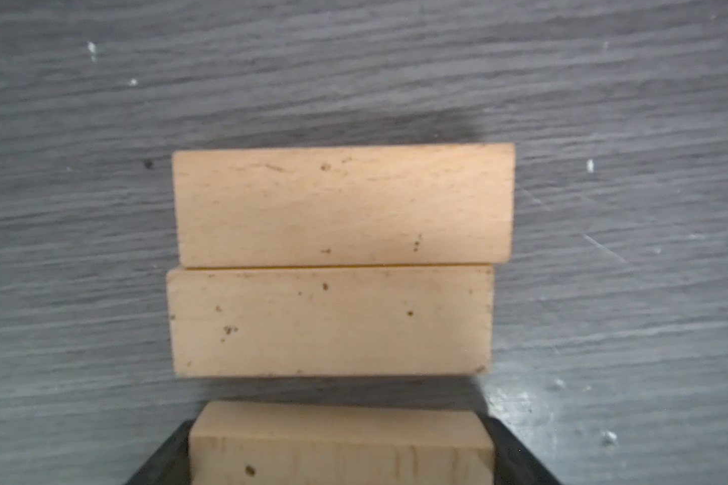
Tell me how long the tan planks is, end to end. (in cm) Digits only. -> 7.4
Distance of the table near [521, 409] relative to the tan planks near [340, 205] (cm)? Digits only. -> 7.4
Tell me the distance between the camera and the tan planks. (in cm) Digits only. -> 7.3
